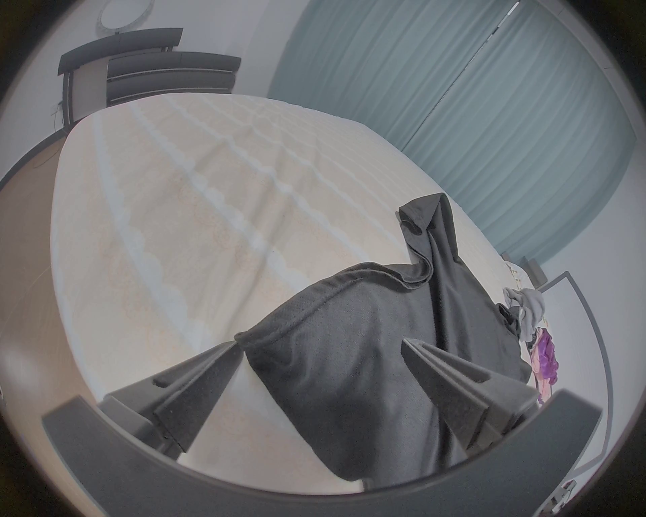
| depth reading for point (x=396, y=293) | 16.1 centimeters |
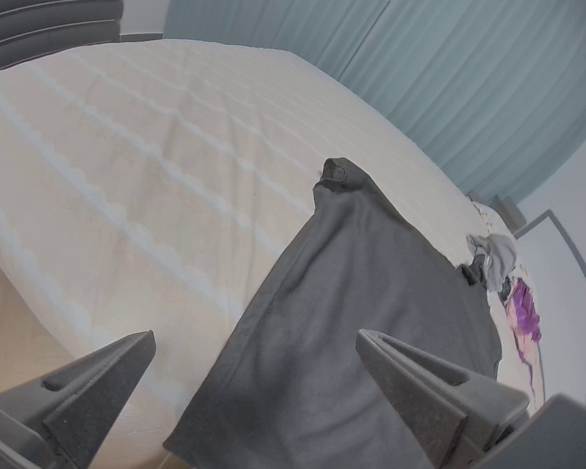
| depth reading for point (x=300, y=320) | 17.6 centimeters |
